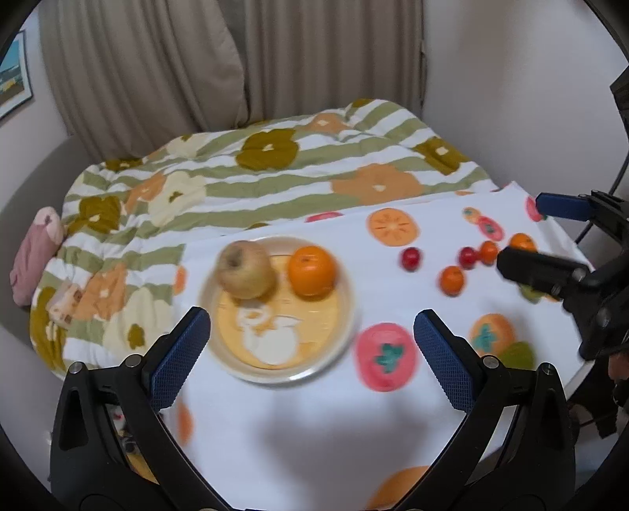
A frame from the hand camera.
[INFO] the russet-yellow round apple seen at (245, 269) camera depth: 26 centimetres.
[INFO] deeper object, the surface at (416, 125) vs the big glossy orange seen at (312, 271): The surface at (416, 125).
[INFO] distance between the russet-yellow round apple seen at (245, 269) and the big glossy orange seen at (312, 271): 7 centimetres.
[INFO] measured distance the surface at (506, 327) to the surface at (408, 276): 17 centimetres.
